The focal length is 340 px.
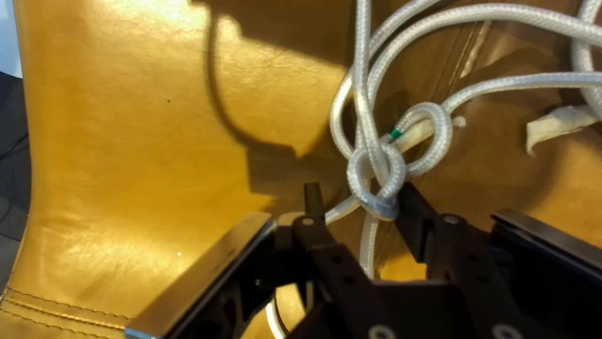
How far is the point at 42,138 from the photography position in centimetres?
19.0

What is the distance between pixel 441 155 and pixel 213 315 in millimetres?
112

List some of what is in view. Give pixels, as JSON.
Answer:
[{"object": "white braided rope", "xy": [375, 146]}]

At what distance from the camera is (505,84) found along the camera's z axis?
0.146 metres

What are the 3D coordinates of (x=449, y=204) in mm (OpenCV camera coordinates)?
(78, 18, 179)

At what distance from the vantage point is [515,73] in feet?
0.497

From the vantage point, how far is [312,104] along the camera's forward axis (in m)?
0.170

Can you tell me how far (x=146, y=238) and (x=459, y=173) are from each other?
0.178 metres

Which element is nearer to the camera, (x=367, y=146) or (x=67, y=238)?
(x=367, y=146)

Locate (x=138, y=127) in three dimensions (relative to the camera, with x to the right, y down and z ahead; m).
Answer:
(-0.087, -0.022, 0.185)

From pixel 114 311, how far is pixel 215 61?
158mm

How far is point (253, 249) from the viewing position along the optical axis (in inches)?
4.33

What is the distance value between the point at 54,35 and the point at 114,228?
107mm

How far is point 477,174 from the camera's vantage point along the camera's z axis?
16.9cm

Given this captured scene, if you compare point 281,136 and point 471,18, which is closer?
point 471,18

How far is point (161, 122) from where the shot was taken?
0.599 feet

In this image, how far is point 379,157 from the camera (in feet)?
0.512

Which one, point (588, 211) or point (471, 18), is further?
point (588, 211)
